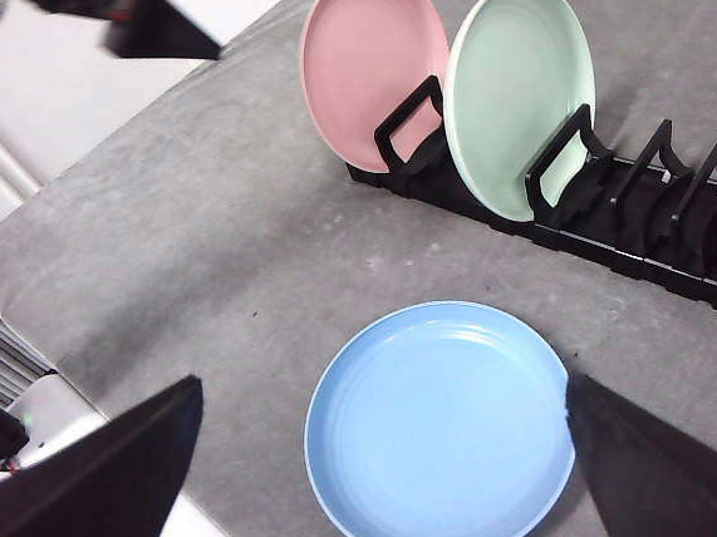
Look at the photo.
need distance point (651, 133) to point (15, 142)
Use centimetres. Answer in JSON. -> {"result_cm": 145.4}
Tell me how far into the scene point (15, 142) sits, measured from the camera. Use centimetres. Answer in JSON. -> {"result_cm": 144.0}
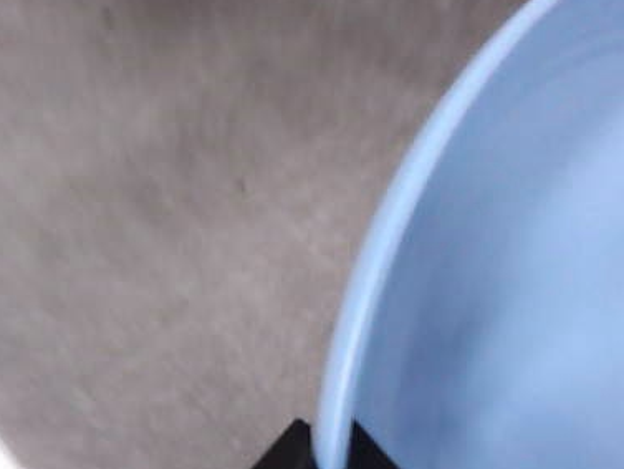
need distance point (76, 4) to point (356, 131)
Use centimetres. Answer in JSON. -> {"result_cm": 15.3}
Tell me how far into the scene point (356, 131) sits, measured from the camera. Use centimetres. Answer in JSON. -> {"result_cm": 33.2}
